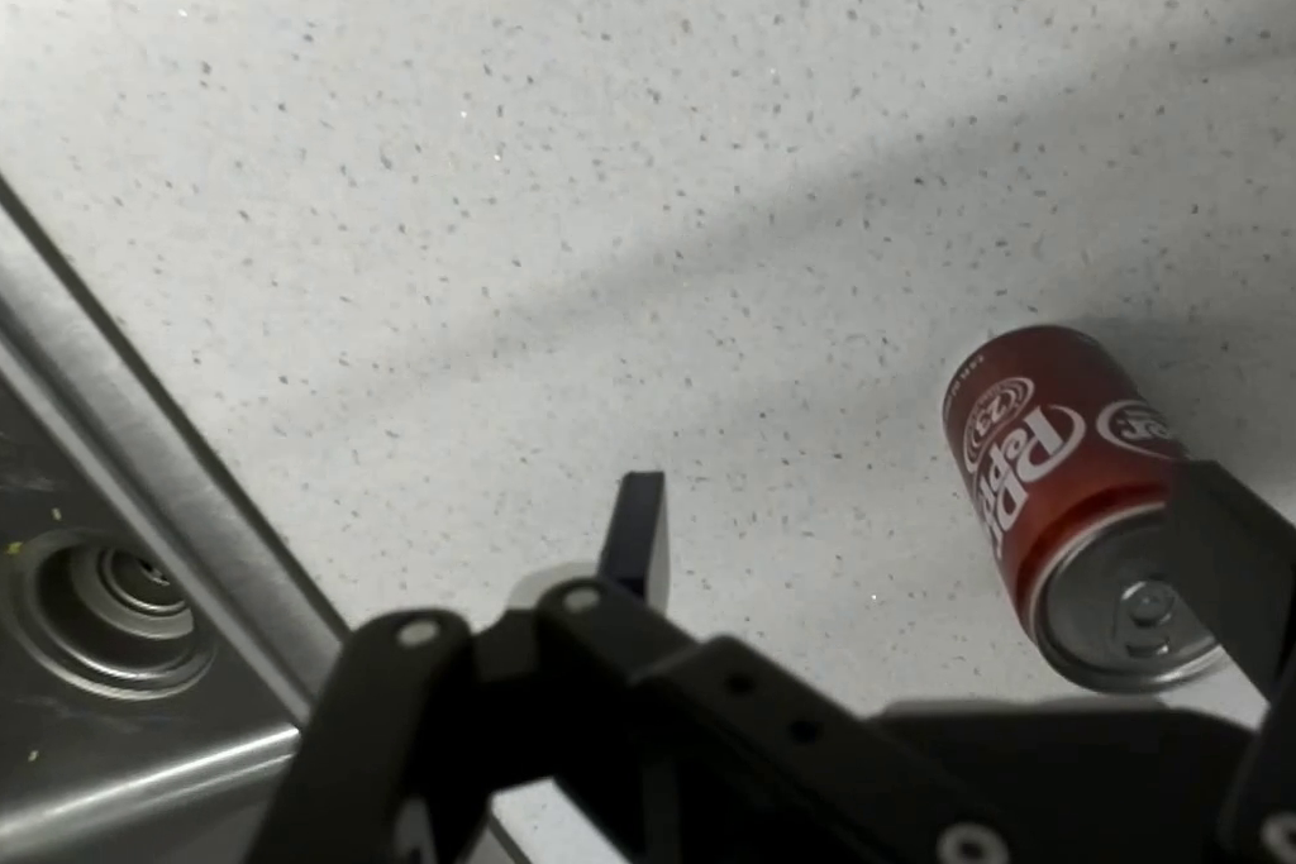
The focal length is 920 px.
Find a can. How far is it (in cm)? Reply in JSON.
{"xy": [1068, 450], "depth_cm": 22.2}
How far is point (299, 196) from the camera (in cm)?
27.2
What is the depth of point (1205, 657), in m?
0.216
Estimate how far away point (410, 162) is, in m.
0.268
